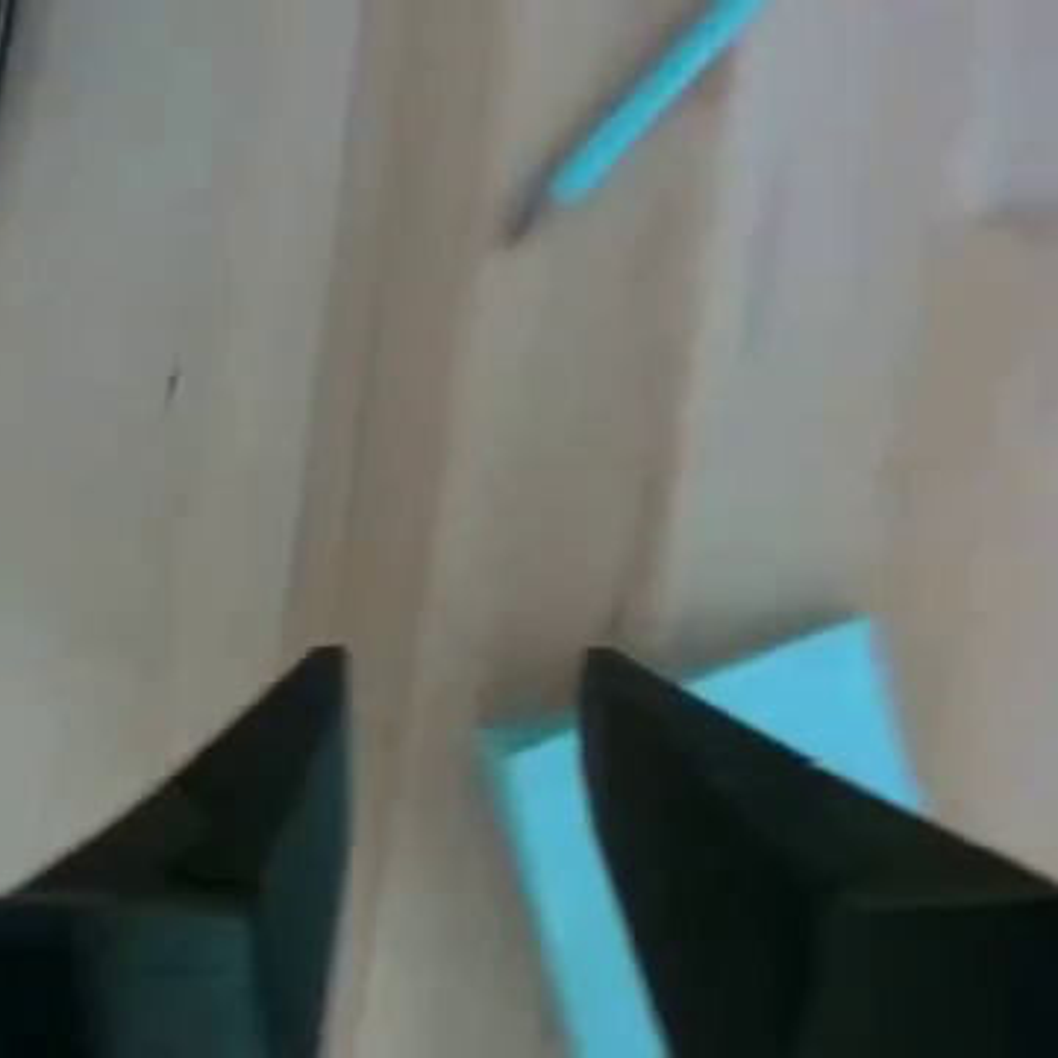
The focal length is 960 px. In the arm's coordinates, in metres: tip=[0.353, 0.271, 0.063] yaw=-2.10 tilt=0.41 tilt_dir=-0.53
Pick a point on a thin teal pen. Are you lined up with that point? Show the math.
Thin teal pen: pixel (639, 104)
Going straight down, the gripper lands at: (450, 639)
Error right in the image ≈ 0.036 m
Error up in the image ≈ 0.102 m
Image right, in the arm's axes = (cos(yaw), sin(yaw)) = (cos(-2.10), sin(-2.10)) = (-0.505, -0.863)
Image up, in the arm's axes = (-sin(yaw), cos(yaw)) = (0.863, -0.505)
Move = error right × image right + error up × image up = 0.036 × (-0.505, -0.863) + 0.102 × (0.863, -0.505) = (0.070, -0.083) m
New position = tip + move = (0.353, 0.271) + (0.070, -0.083) = (0.423, 0.188) m
Distance to move = √(0.070² + (-0.083)²) = 0.109 m
Lined up (within 0.02 m)? 0.109 ≥ 0.02, so no
